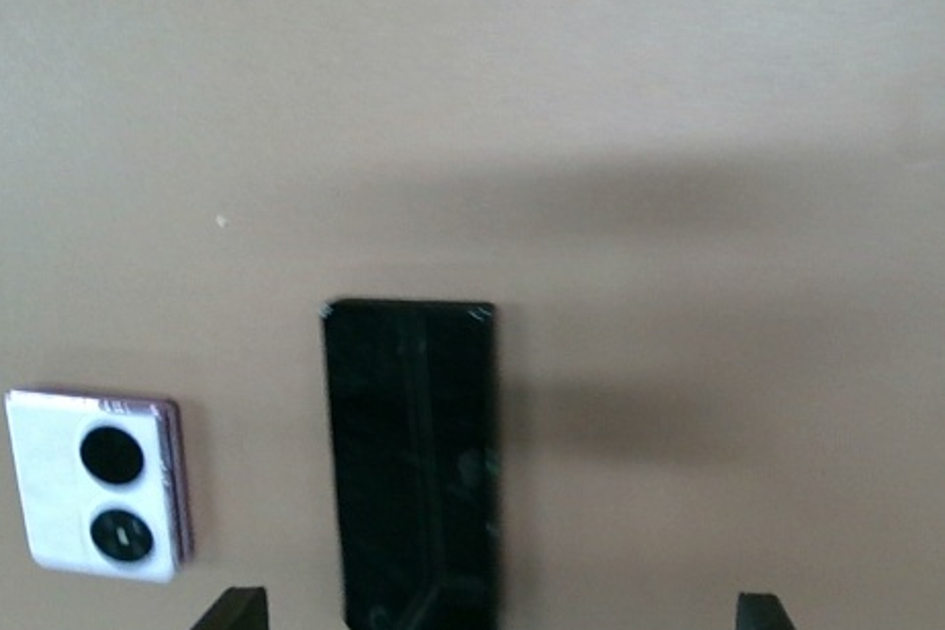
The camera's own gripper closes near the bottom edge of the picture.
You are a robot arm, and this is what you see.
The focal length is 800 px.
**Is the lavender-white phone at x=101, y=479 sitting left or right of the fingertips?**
Left

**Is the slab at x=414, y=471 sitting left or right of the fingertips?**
Left

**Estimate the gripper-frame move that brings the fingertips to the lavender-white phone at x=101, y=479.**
Left 0.193 meters, down 0.030 meters and forward 0.185 meters

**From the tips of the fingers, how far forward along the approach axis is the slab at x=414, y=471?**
0.165 meters

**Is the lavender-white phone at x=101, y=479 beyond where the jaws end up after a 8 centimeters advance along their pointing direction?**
Yes

